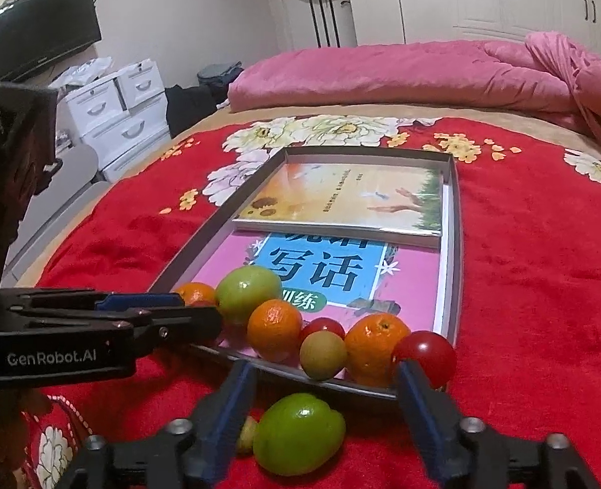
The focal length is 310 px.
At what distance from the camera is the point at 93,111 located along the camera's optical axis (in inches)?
42.02

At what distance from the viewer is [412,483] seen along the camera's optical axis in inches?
4.44

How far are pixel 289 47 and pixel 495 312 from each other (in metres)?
3.57

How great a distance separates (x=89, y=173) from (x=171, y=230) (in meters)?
1.08

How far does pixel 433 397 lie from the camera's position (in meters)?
0.08

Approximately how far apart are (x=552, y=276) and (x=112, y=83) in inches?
65.28

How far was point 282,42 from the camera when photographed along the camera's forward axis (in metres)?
2.89

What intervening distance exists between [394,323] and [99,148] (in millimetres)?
1462

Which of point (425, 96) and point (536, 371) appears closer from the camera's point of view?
point (536, 371)

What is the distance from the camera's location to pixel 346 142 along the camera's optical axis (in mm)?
441

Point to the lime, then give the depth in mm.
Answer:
(300, 434), 128 mm

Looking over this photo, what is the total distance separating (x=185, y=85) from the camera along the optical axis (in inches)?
77.68

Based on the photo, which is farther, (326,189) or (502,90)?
(502,90)

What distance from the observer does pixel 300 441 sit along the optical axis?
0.416 ft

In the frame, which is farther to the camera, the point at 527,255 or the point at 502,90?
the point at 502,90

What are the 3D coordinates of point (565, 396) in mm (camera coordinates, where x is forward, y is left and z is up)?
(115, -160, -87)

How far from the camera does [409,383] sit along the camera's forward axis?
88 millimetres

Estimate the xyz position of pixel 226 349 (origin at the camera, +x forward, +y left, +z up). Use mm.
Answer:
(176, 46, -63)
